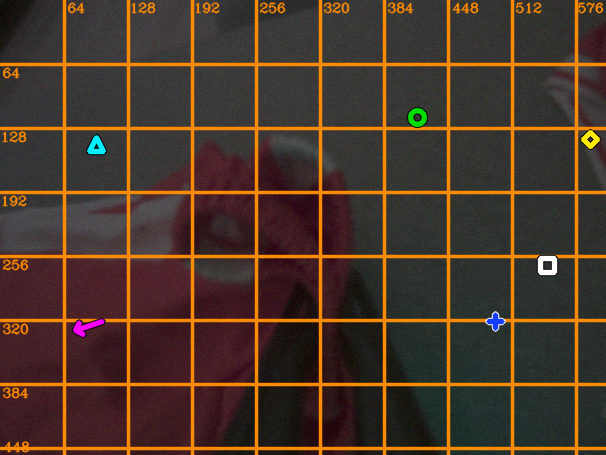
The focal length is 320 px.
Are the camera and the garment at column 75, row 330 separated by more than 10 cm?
yes
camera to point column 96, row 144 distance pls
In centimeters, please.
28
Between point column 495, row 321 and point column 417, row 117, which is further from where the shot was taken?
point column 417, row 117
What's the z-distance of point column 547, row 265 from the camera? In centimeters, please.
12
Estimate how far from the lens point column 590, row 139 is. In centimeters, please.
13
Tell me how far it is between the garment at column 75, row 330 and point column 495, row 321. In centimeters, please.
22
